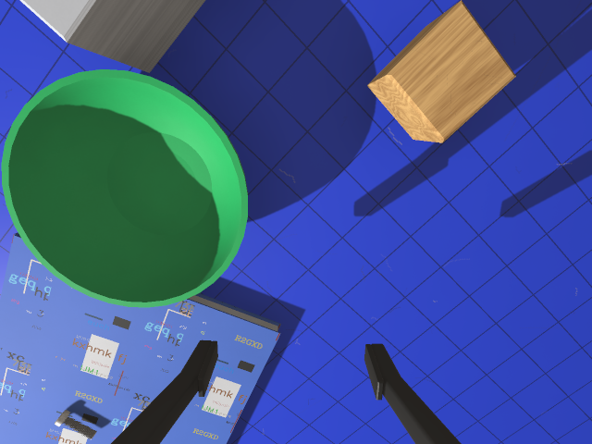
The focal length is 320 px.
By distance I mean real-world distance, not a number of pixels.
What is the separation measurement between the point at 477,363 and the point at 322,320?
4.56 inches

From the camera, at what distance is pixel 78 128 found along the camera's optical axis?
160 millimetres

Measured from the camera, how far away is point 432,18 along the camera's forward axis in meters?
0.165

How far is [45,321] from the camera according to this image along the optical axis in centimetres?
20.1

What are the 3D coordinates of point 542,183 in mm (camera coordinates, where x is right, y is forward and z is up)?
(145, 190, 23)

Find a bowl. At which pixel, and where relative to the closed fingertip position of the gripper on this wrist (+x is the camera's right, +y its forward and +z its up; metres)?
(125, 188), offset (-0.095, 0.027, 0.082)

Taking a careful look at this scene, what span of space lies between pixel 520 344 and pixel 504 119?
15.3cm

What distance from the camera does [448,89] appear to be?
0.138 metres

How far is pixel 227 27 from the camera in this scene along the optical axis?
0.542 feet

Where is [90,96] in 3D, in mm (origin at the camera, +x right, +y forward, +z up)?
(-94, 148, 57)

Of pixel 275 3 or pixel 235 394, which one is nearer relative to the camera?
pixel 275 3

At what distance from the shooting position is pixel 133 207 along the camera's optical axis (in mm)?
188

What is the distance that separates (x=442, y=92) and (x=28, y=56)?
0.207m

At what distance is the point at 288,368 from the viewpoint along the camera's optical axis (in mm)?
226

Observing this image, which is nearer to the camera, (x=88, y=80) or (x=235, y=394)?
(x=88, y=80)

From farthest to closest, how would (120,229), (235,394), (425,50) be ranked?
1. (235,394)
2. (120,229)
3. (425,50)

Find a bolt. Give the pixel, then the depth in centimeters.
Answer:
[75,425], 21.7 centimeters

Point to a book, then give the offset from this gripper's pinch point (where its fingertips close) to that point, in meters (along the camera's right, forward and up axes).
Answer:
(116,359), offset (-0.114, 0.052, -0.026)

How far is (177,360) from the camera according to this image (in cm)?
21.0

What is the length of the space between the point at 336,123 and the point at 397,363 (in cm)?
16.8

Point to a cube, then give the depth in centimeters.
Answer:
[442,77], 13.7 centimeters
